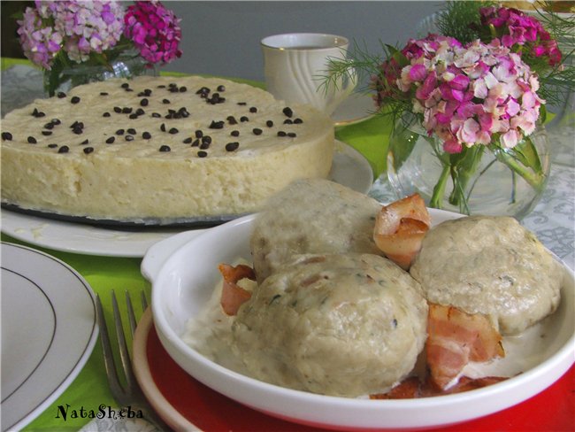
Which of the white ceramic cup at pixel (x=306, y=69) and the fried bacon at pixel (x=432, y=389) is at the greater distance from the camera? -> The white ceramic cup is the farther one.
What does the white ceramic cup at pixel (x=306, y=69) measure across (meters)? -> Maybe 0.085m.
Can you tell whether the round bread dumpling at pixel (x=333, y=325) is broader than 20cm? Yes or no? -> No
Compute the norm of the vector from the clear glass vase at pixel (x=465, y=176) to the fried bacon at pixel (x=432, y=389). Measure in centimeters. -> The distance is about 22.3cm.
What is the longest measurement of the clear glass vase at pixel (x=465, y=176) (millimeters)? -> That's around 107mm.
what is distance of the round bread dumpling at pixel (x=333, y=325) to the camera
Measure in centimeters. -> Looks like 45.3cm.
